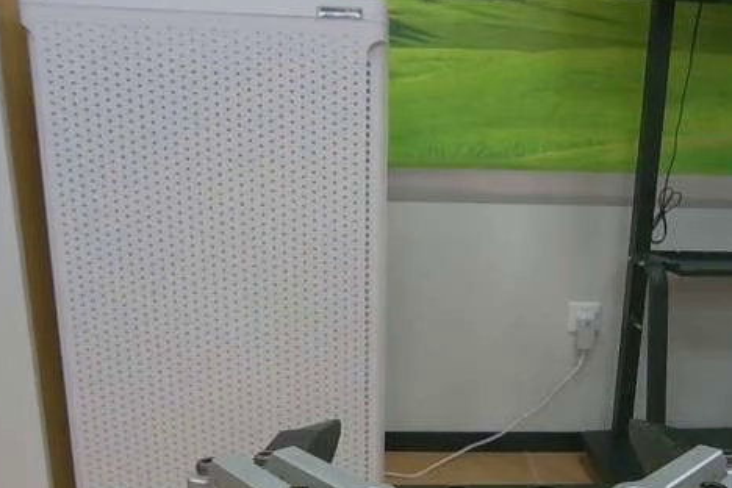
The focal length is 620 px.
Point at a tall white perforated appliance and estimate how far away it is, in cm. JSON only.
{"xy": [213, 116], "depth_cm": 98.4}
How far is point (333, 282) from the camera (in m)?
1.060
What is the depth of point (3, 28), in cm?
98.9
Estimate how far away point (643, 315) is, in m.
1.512
